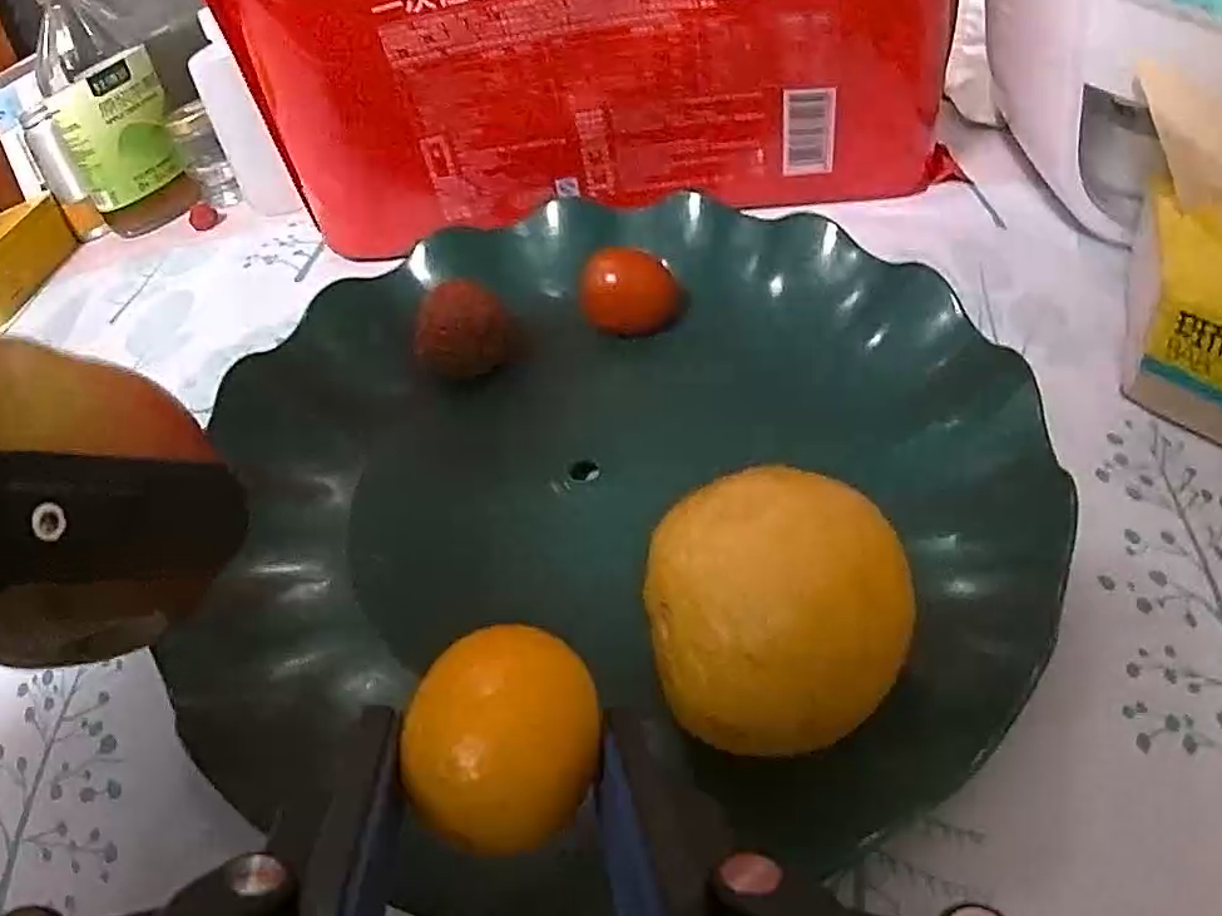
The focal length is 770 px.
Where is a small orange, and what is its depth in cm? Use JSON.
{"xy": [503, 739], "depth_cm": 10.0}
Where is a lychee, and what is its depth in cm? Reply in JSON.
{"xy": [461, 328], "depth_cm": 22.7}
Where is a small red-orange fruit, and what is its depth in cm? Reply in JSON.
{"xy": [628, 291], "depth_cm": 22.5}
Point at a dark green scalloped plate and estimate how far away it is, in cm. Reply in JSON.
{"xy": [810, 395], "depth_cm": 20.5}
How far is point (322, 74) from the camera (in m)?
0.237
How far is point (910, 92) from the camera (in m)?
0.235
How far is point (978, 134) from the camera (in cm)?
30.6
